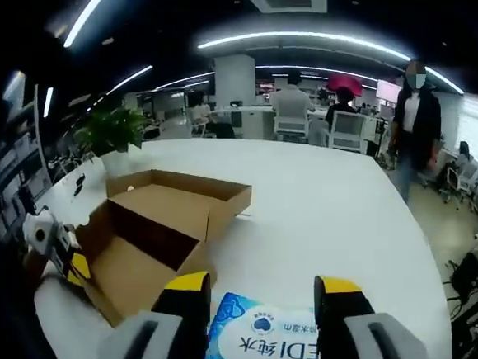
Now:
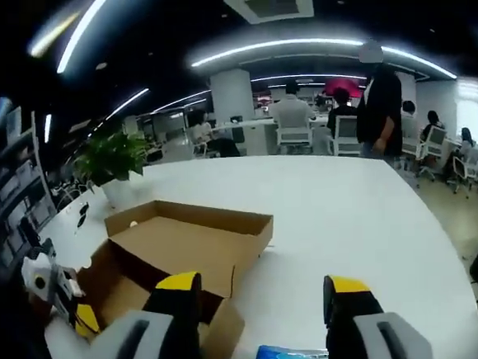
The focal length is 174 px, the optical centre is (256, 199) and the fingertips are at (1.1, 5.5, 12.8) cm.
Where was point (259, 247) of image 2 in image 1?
[235, 208]
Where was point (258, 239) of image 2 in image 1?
[235, 201]
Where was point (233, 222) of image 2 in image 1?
[215, 189]
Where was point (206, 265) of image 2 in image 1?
[189, 219]
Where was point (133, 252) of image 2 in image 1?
[130, 208]
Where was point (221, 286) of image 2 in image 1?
[199, 233]
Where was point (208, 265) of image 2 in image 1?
[191, 219]
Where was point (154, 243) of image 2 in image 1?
[148, 202]
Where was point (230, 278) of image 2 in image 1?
[205, 224]
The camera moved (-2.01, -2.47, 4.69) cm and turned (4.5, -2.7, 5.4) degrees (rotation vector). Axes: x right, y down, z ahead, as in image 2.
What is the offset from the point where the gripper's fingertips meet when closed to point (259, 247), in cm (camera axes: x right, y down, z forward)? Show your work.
In image 1: (235, 208)
Lens distortion: small
With the camera's turn undone = (235, 208) rotated by (-4.5, 2.7, -5.4) degrees = (245, 223)
Parallax in y = 223 - 247 = -24 px
Pixels from centre = 223 - 199 = 24 px
Depth = (focal length * move down - pixels from centre * move ahead) / parallax = (174 * (-2.47) - 24 * 4.69) / (-24) = (-429.78 - 112.56) / (-24) = -542.34 / (-24) = 22.6 cm
Right of the camera: about 0.4 cm
Down from the camera: about 6.4 cm
Offset = (right, down, depth) - fingertips = (0.4, 6.4, 22.6) - (1.1, 5.5, 12.8) = (-0.7, 0.9, 9.8) cm
Between the fingers? no
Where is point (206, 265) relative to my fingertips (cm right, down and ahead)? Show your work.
In image 1: (189, 219)
Lens distortion: too large to triangulate
Depth by eye: about 20.0 cm
Right of the camera: about -6.3 cm
Down from the camera: about 8.3 cm
Offset = (right, down, depth) - fingertips = (-6.3, 8.3, 20.0) - (1.1, 5.5, 12.8) = (-7.4, 2.8, 7.2) cm
Between the fingers? no
